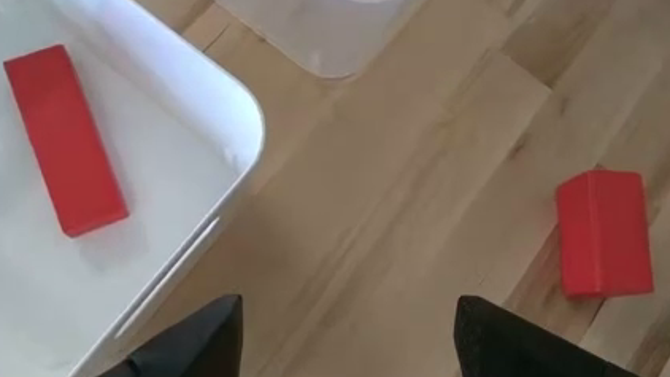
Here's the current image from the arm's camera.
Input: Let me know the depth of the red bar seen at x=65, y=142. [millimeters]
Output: 239 mm
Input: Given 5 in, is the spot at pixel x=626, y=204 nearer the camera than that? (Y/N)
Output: N
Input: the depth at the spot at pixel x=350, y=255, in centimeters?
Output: 26.2 cm
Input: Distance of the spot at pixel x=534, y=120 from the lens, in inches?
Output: 11.8 in
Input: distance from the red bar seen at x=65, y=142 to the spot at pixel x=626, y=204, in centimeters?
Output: 27.2 cm
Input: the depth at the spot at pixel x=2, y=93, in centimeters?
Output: 25.4 cm
